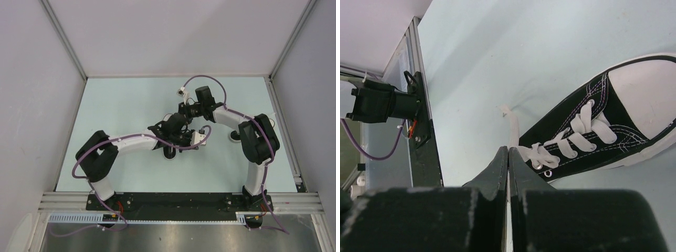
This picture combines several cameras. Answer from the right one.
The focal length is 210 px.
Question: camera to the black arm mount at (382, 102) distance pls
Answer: 419 mm

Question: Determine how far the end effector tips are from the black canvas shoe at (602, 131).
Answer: 76 mm

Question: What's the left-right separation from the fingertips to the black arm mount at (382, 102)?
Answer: Left 262 mm

